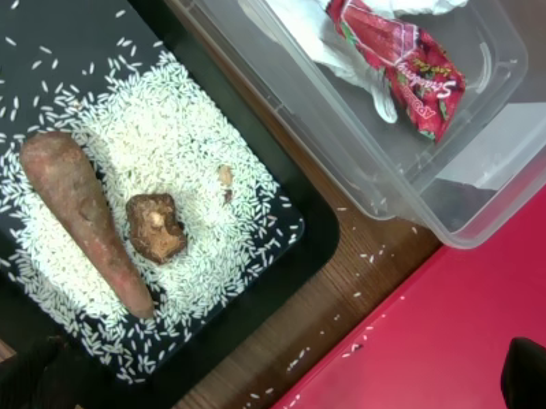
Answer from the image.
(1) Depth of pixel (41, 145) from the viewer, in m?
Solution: Approx. 0.246 m.
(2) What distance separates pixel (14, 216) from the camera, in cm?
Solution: Approx. 27.0 cm.
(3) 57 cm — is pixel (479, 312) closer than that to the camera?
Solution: Yep.
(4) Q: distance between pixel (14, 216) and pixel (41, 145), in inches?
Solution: Approx. 2.1 in.
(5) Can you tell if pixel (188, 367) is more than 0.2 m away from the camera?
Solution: Yep.
